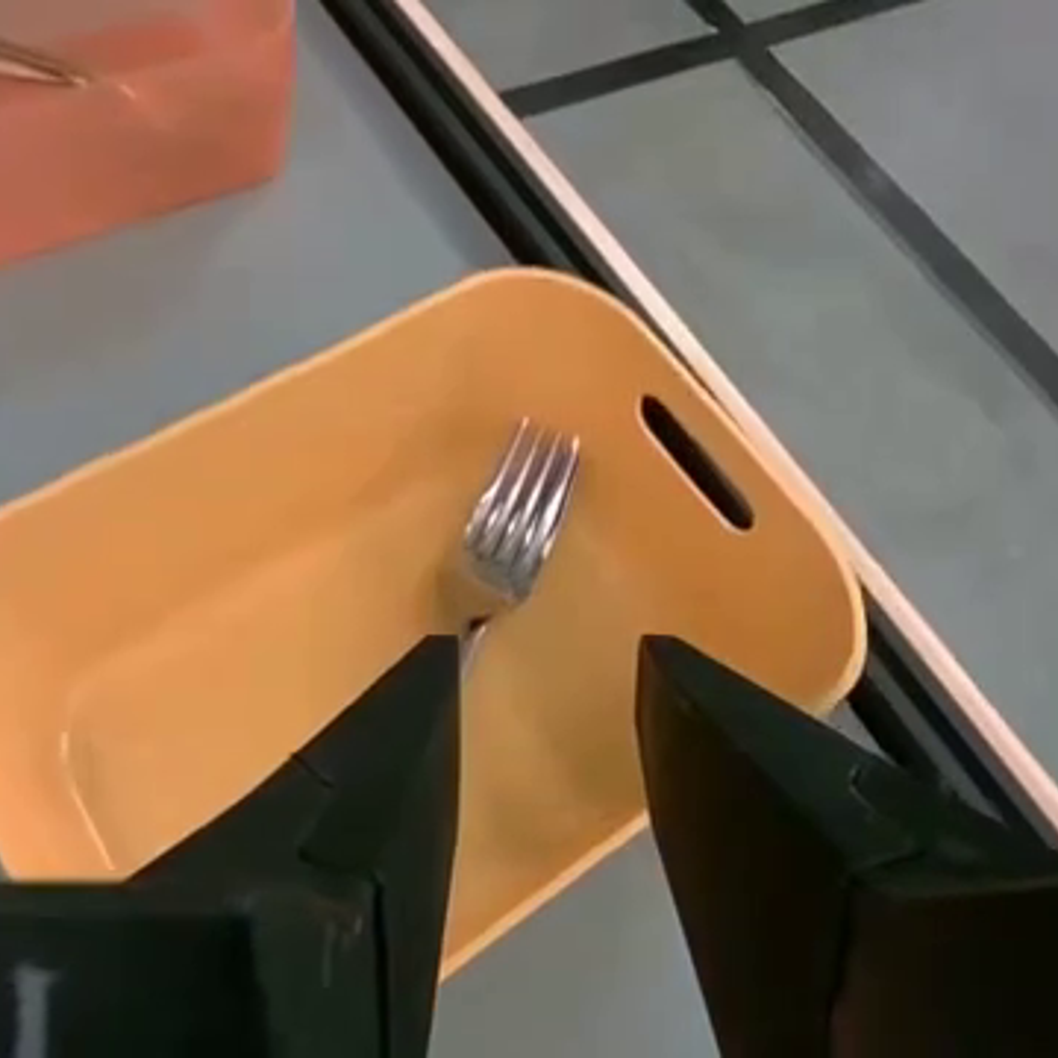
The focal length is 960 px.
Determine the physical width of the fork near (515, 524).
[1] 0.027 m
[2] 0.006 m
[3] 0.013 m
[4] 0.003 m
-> [1]
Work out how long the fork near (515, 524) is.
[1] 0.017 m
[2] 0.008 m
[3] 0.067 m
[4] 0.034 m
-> [3]
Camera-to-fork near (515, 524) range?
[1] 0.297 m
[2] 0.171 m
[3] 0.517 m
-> [1]
